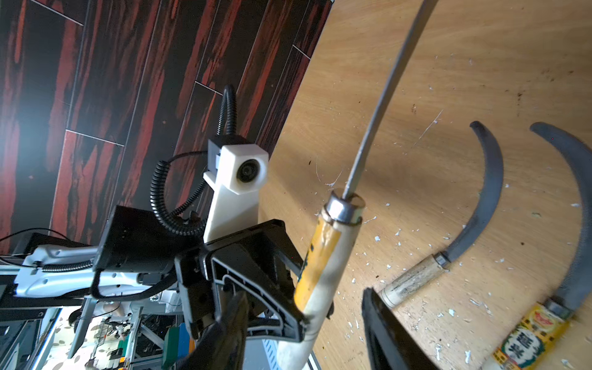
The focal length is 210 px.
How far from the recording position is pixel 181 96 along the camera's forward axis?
594mm

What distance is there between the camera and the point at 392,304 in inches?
10.56

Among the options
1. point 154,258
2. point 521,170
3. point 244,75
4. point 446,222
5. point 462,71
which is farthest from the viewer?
point 244,75

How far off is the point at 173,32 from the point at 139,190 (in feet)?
1.42

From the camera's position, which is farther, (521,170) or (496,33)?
(496,33)

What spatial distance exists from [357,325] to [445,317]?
0.419 feet

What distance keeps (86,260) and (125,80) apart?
458mm

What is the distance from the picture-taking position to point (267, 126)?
0.75m

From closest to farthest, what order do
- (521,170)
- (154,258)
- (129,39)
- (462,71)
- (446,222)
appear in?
(154,258) < (521,170) < (446,222) < (462,71) < (129,39)

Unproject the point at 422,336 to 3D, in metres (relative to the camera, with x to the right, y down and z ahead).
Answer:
(0.150, 0.174, 0.252)

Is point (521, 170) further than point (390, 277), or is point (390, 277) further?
point (390, 277)

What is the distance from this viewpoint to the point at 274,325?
129 millimetres

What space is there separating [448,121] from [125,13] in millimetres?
699

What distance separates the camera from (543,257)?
191 mm

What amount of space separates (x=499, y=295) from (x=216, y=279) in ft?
0.89

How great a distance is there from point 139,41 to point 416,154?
26.26 inches

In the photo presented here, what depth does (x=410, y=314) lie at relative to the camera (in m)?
0.27

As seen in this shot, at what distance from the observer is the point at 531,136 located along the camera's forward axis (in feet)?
0.70

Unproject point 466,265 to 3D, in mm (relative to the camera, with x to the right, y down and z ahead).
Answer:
(189, 86, 234)

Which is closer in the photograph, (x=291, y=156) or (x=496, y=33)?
(x=496, y=33)

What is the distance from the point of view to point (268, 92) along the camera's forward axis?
700 mm

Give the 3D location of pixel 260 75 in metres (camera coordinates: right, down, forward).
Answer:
(-0.125, -0.326, 0.668)

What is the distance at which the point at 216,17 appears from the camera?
558 millimetres
